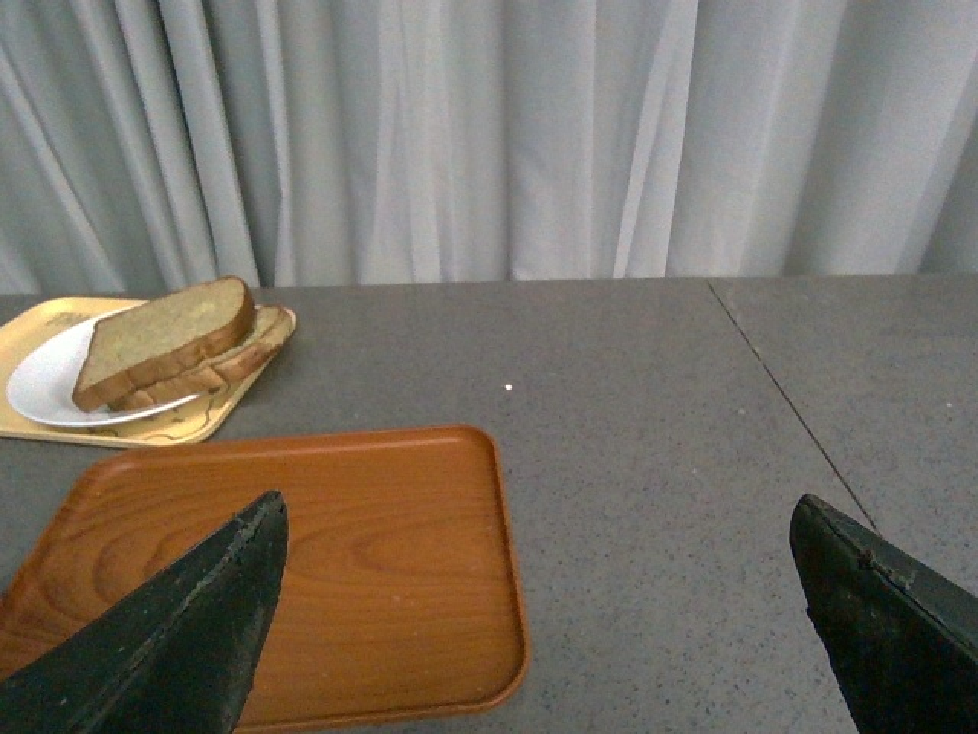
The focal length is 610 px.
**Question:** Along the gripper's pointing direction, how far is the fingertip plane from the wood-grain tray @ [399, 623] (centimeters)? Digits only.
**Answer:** 15.2

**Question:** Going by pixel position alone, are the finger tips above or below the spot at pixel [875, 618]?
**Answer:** above

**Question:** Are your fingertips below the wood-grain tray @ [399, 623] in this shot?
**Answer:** no

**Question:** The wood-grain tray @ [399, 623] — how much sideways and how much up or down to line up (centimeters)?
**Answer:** 6.0 to the left, then 22.5 down

